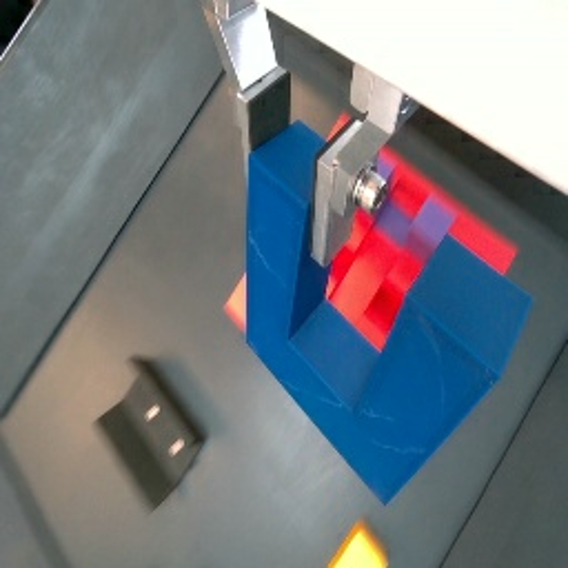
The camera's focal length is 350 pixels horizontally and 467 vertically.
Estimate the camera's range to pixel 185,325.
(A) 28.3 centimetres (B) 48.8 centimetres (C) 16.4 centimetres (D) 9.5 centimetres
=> B
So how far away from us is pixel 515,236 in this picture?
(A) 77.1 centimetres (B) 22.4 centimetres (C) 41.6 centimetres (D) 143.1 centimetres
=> C
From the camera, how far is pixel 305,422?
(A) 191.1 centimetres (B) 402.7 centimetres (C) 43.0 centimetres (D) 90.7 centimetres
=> C
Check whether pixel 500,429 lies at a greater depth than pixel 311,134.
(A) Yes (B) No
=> A
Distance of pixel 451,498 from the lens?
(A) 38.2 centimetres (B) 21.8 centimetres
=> A
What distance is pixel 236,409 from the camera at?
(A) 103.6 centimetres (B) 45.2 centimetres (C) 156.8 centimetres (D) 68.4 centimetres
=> B
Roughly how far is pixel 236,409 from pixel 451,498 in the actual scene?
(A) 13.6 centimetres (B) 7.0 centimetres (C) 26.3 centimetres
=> C
